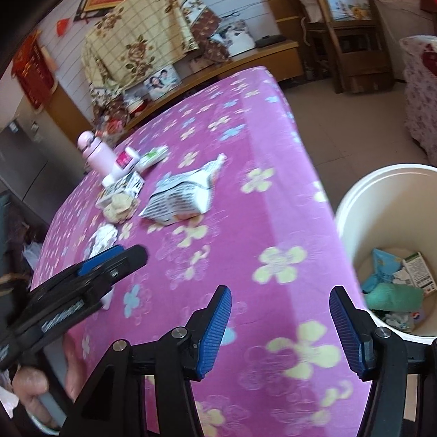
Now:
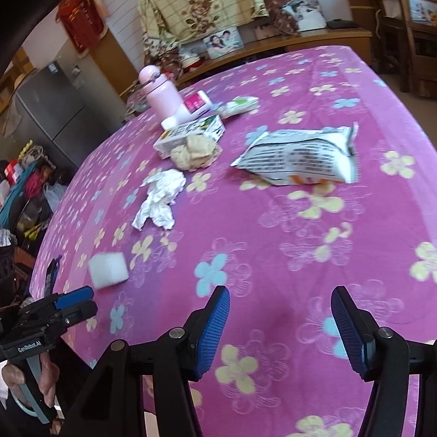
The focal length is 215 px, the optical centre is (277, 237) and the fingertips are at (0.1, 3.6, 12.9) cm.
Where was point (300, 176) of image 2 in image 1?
[178, 215]
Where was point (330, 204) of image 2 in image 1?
[198, 232]
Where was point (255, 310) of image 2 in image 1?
[153, 322]
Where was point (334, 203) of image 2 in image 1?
[201, 231]
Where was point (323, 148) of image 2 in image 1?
[186, 189]
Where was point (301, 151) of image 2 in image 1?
[173, 195]
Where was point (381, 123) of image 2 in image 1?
[254, 144]
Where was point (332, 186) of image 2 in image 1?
[201, 217]
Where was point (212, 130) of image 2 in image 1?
[132, 185]
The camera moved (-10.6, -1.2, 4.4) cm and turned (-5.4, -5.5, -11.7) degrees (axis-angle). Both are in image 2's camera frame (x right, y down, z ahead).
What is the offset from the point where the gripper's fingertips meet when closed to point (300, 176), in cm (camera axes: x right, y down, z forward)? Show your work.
In image 1: (178, 215)
Lens distortion: too large to triangulate
Depth ≈ 19.8 cm
Right of the camera ≈ 2.2 cm
Down from the camera ≈ -5.8 cm
From the fingertips = (right, down, depth) − fingertips = (2.2, -5.8, 19.8) − (0.1, 3.6, 12.9) = (2.1, -9.4, 6.9) cm
Between the fingers? no
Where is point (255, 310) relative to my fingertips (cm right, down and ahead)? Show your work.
In image 1: (153, 322)
Lens distortion: too large to triangulate
Depth ≈ 15.8 cm
Right of the camera ≈ -1.7 cm
Down from the camera ≈ 5.6 cm
From the fingertips = (right, down, depth) − fingertips = (-1.7, 5.6, 15.8) − (0.1, 3.6, 12.9) = (-1.8, 2.0, 2.9) cm
Between the fingers? no
